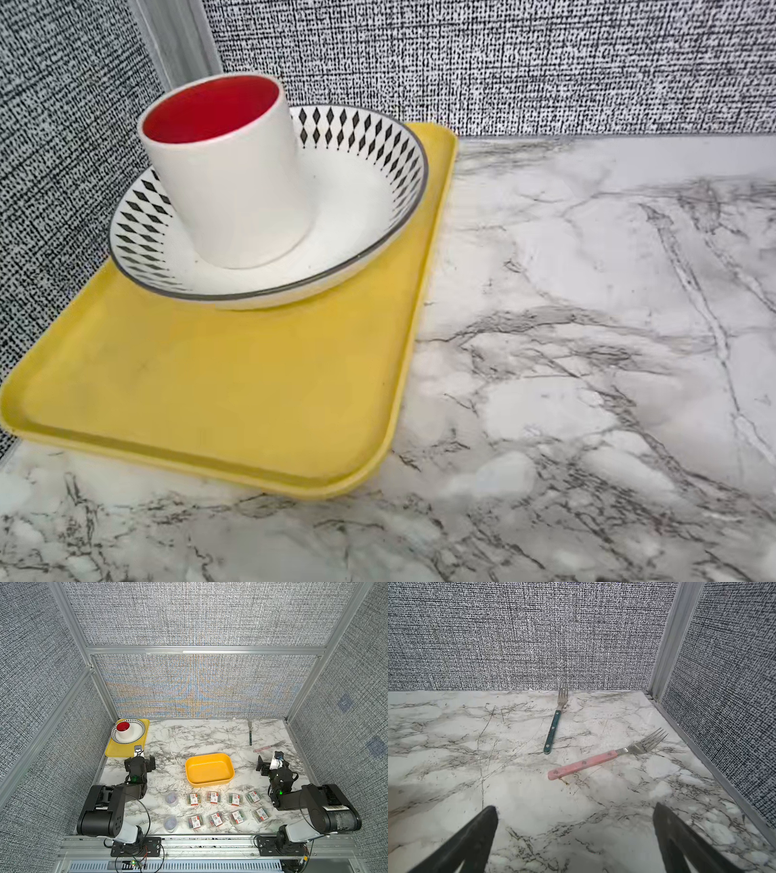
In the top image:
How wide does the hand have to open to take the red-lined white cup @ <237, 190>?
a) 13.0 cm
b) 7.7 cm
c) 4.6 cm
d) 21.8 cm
b
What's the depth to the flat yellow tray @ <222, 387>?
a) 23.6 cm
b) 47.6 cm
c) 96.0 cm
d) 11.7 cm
a
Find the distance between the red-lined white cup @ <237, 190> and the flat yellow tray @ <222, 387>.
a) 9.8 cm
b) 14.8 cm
a
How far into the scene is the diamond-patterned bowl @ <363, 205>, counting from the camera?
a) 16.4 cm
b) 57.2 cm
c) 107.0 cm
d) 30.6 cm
d
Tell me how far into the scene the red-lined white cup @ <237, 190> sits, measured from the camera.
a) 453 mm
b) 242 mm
b
